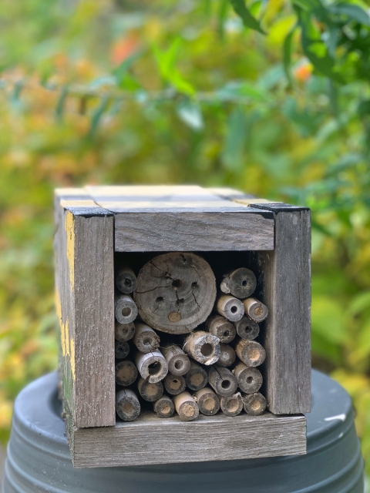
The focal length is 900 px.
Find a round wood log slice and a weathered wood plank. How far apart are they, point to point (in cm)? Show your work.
Round wood log slice: pixel (175, 292), depth ~ 57.5 cm
Weathered wood plank: pixel (190, 440), depth ~ 56.2 cm
Difference across the image ~ 9.2 cm
Depth difference = 57.5 - 56.2 = 1.3 cm
Straight-line distance = sqrt(difference across the image**2 + depth difference**2) = sqrt(9.2**2 + 1.3**2) = 9.3 cm
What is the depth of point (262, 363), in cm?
58.7
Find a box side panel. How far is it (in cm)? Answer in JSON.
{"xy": [86, 310], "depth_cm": 54.2}
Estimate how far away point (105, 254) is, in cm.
54.2
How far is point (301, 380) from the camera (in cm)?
57.1
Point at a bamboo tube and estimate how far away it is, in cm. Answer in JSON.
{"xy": [203, 347], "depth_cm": 57.1}
